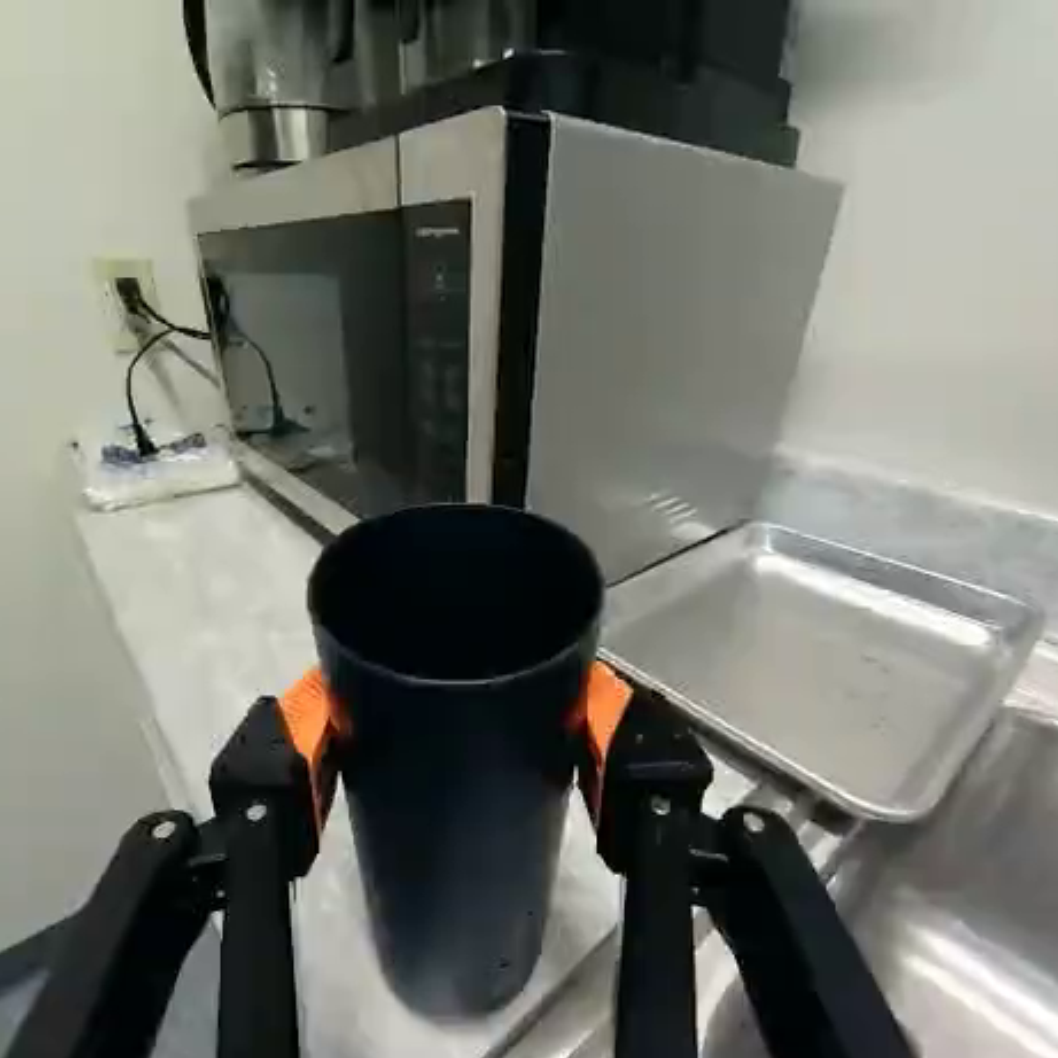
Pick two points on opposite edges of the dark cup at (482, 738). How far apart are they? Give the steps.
Real size ≈ 17.1 cm
Endpoints: (439, 506), (527, 977)
Size in the image = √((527 − 439)² + (977 − 506)²) = 479 px
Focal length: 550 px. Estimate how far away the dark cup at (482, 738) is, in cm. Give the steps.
Depth = focal length × real size ÷ size in the image = 550 × 17.1 ÷ 479 = 19.6 cm
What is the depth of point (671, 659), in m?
0.404
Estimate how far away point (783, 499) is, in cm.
57.4
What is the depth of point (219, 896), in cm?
11.5
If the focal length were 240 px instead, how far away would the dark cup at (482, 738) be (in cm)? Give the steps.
Depth = focal length × real size ÷ size in the image = 240 × 17.1 ÷ 479 = 8.6 cm
